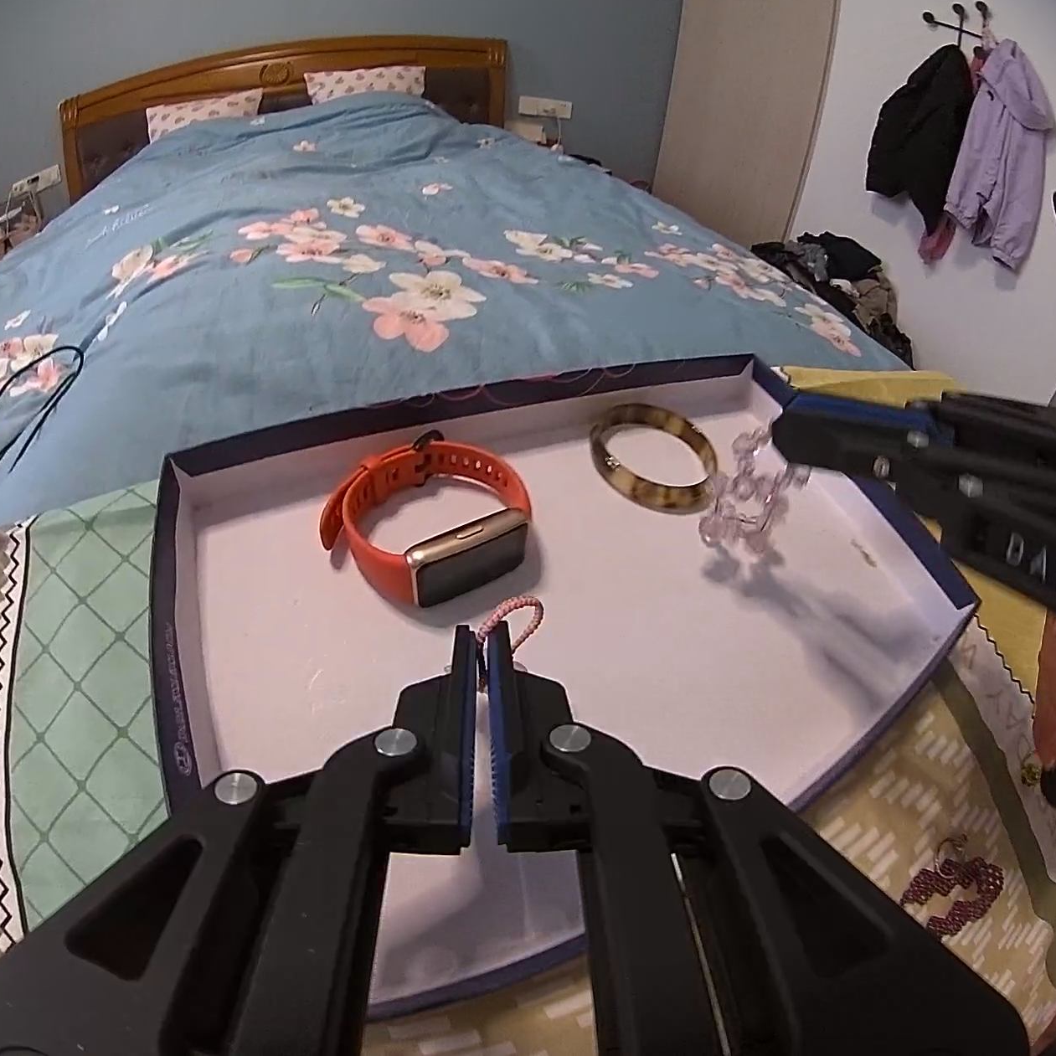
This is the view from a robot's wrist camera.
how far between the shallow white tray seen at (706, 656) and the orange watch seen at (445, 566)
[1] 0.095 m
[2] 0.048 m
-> 1
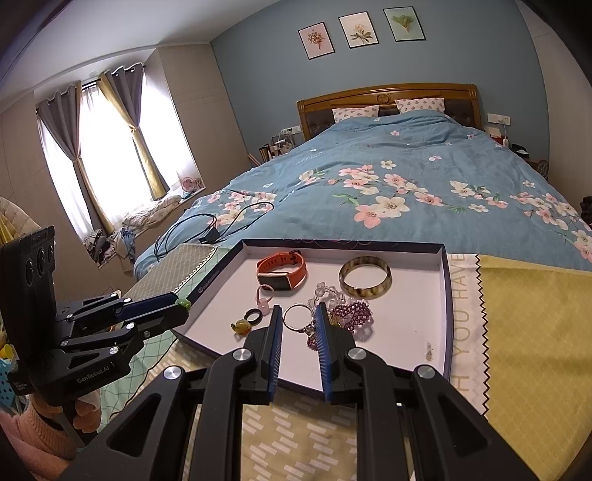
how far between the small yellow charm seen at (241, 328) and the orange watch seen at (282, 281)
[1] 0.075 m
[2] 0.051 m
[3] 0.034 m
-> 1
